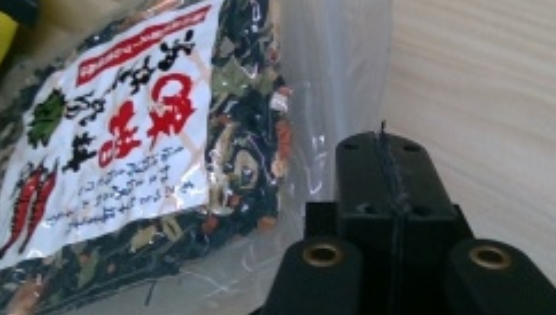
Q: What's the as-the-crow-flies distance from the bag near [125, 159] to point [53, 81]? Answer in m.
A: Roughly 0.087 m.
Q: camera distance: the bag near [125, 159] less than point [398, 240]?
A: No.
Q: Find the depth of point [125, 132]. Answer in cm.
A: Roughly 20.6 cm.
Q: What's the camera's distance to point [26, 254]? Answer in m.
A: Roughly 0.213 m.
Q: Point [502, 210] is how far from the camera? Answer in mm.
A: Roughly 189 mm.
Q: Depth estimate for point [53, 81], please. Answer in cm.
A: Roughly 25.8 cm.
